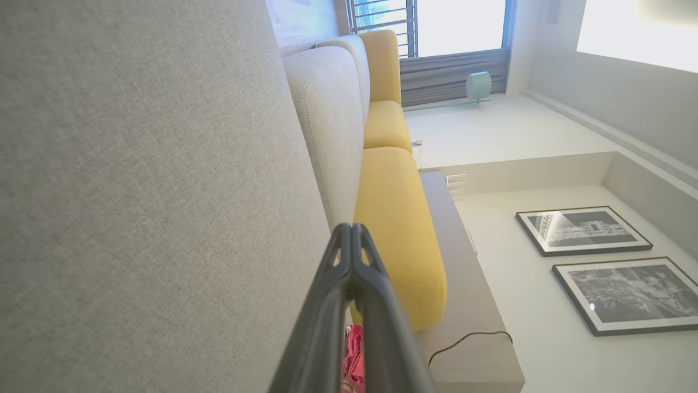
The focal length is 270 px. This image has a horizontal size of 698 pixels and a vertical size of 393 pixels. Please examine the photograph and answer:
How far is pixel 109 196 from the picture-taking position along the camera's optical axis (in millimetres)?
126

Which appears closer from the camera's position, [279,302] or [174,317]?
[174,317]

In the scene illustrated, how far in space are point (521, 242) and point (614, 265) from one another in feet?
1.44

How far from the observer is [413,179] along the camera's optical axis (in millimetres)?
1393

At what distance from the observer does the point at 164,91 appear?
0.16 metres

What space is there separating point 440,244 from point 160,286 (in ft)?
4.43

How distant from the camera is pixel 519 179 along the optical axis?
200.9 cm

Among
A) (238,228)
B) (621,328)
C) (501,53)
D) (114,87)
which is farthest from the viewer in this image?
(501,53)

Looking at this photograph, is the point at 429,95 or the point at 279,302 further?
the point at 429,95

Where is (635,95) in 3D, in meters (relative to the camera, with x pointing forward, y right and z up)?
(1.915, 2.195, 0.857)

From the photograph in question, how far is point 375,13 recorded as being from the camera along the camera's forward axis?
3.33 metres

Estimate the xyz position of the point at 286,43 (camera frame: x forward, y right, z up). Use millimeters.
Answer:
(1436, -346, 894)

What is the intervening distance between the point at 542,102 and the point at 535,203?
1800 mm

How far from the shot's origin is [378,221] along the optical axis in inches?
42.47

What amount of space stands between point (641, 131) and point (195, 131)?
2.91 m

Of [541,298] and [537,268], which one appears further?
[537,268]

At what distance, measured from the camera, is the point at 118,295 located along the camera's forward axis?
0.419 feet

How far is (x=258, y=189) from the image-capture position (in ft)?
0.84

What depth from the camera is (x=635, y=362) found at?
94.4 cm

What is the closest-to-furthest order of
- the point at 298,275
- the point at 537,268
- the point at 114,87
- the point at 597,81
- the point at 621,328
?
the point at 114,87, the point at 298,275, the point at 621,328, the point at 537,268, the point at 597,81

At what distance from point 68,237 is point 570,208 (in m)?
2.30

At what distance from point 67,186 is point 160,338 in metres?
0.09

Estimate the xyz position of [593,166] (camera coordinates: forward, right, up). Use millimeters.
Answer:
(1885, 1784, 299)
